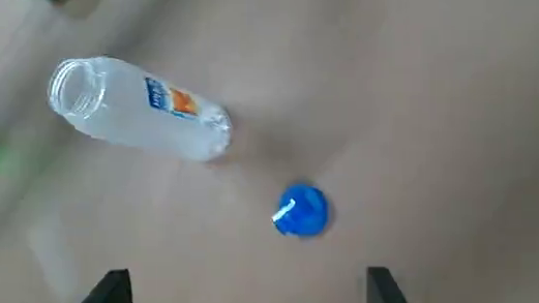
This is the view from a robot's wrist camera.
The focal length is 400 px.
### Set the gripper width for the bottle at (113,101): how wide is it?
8.4 centimetres.

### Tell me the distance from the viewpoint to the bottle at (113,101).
39.9 centimetres.

